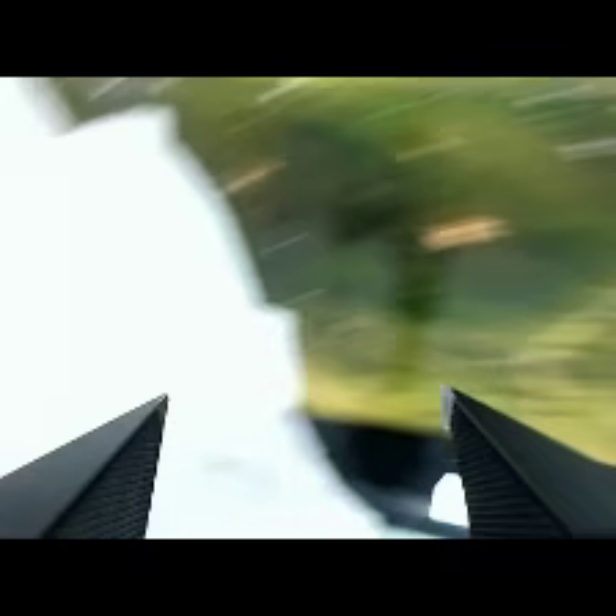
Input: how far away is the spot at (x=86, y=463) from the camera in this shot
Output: 9.3 cm
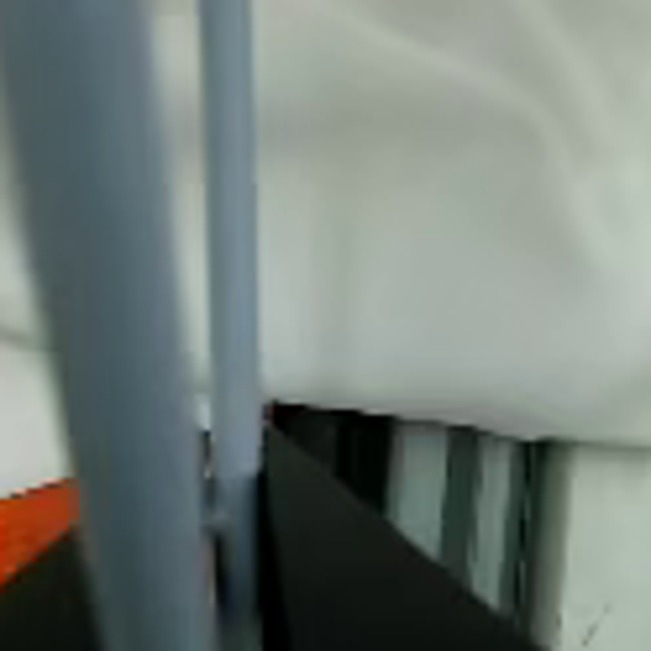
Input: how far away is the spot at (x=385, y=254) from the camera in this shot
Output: 26.7 cm
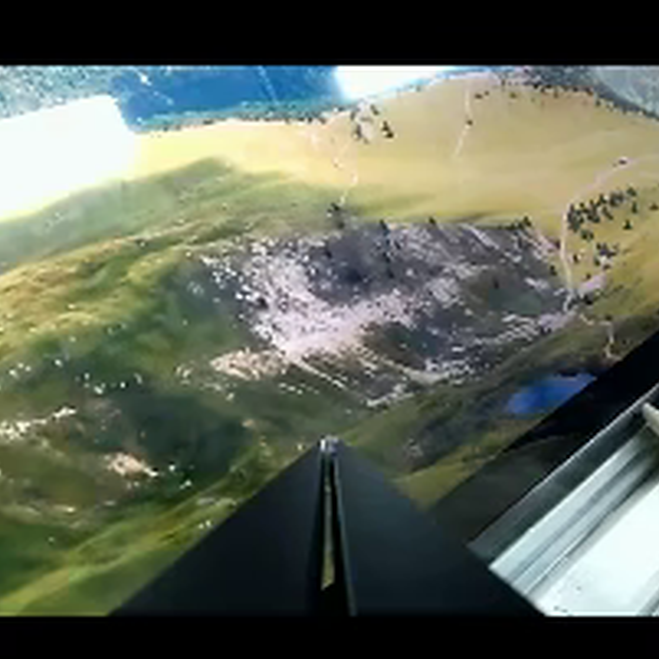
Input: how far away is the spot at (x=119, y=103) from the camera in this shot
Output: 50.1 cm
